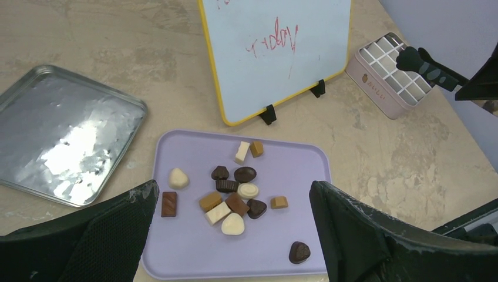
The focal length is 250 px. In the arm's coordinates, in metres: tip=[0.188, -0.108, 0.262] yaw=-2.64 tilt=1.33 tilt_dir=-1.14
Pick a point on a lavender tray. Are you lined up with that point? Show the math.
Lavender tray: at (191, 252)
Going straight down, the gripper lands at: (199, 239)
Error right in the picture ≈ -0.010 m
Error up in the picture ≈ -0.017 m
Picture right, in the arm's axes = (cos(yaw), sin(yaw)) = (cos(-2.64), sin(-2.64)) = (-0.877, -0.481)
Picture up, in the arm's axes = (-sin(yaw), cos(yaw)) = (0.481, -0.877)
Move = error right × picture right + error up × picture up = -0.010 × (-0.877, -0.481) + (-0.017) × (0.481, -0.877) = (0.001, 0.020) m
Goal = tip + move = (0.188, -0.108) + (0.001, 0.020) = (0.189, -0.088) m
Distance to move = √(0.001² + 0.020²) = 0.02002 m
Lined up (within 0.02 m)? 0.02002 ≥ 0.02, so no
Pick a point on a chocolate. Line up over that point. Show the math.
Chocolate: at (244, 174)
Going straight down, the gripper lands at: (199, 239)
Error right in the picture ≈ 0.061 m
Error up in the picture ≈ 0.098 m
Picture right, in the arm's axes = (cos(yaw), sin(yaw)) = (cos(-2.64), sin(-2.64)) = (-0.877, -0.481)
Picture up, in the arm's axes = (-sin(yaw), cos(yaw)) = (0.481, -0.877)
Move = error right × picture right + error up × picture up = 0.061 × (-0.877, -0.481) + 0.098 × (0.481, -0.877) = (-0.006, -0.115) m
Goal = tip + move = (0.188, -0.108) + (-0.006, -0.115) = (0.182, -0.223) m
Distance to move = √((-0.006)² + (-0.115)²) = 0.115 m
Lined up before the move (within 0.02 m)? 0.115 ≥ 0.02, so no
